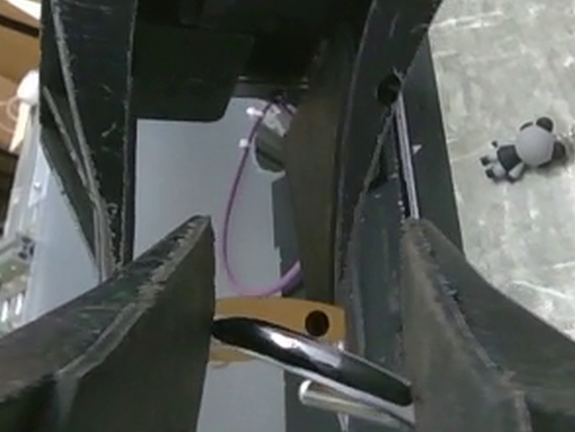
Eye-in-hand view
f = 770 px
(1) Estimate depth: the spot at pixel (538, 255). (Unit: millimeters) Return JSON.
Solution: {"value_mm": 481}
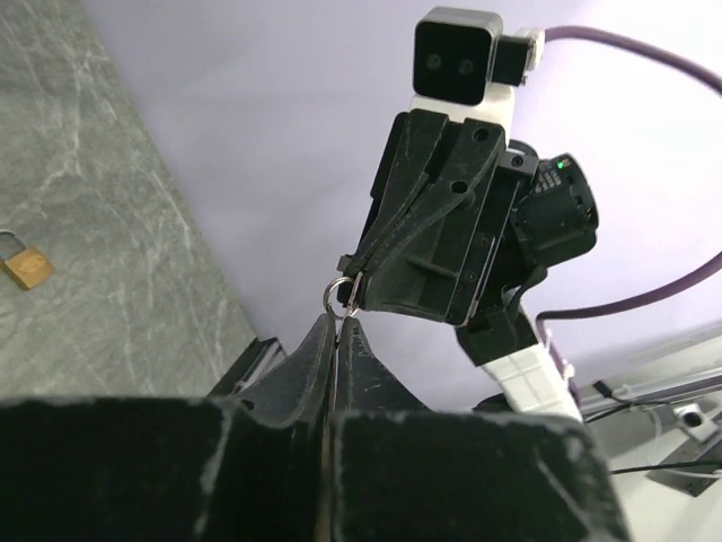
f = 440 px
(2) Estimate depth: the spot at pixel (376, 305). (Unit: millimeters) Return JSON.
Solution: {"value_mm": 162}
